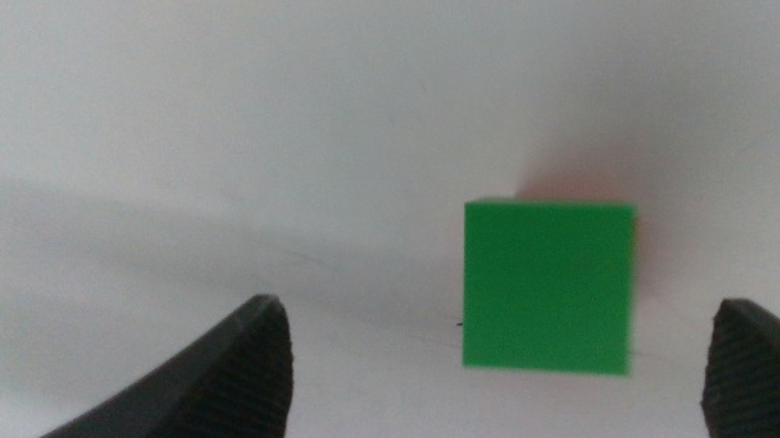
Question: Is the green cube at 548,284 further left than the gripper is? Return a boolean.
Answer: False

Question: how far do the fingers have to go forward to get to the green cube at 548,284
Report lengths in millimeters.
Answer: 88 mm along the approach axis.

